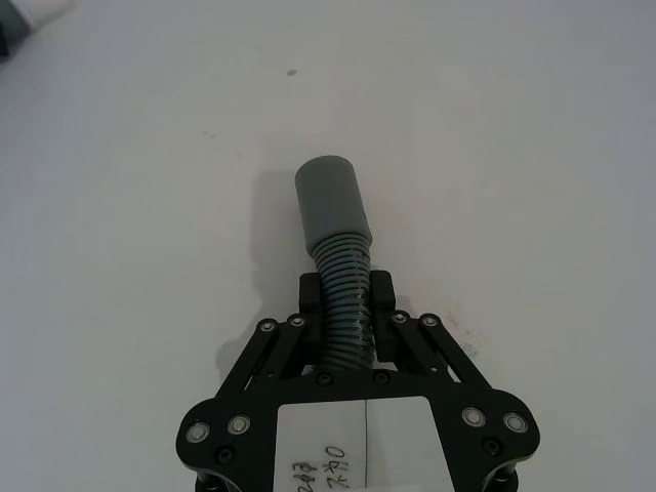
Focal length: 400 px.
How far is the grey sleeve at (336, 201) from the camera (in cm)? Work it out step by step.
Physical size ≈ 2.8 cm
Endpoints: (299, 209), (360, 197)
Apparent size = √((360 − 299)² + (209 − 197)²) = 62 px
Depth = focal length × physical size ÷ apparent size = 400 × 2.8 ÷ 62 = 18.1 cm
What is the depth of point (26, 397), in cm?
16.2
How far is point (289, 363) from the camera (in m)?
0.140
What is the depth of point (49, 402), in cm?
16.1
